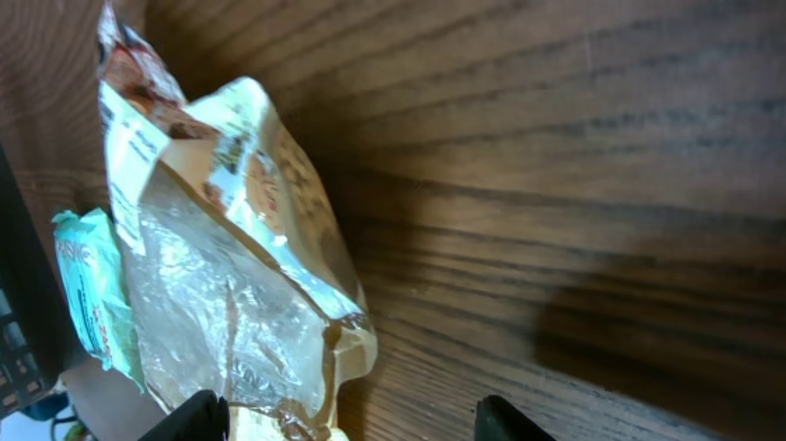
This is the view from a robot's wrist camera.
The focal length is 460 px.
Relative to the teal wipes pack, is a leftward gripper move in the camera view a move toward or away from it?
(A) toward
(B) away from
(A) toward
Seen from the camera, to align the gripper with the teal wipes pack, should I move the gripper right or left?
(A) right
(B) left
(B) left
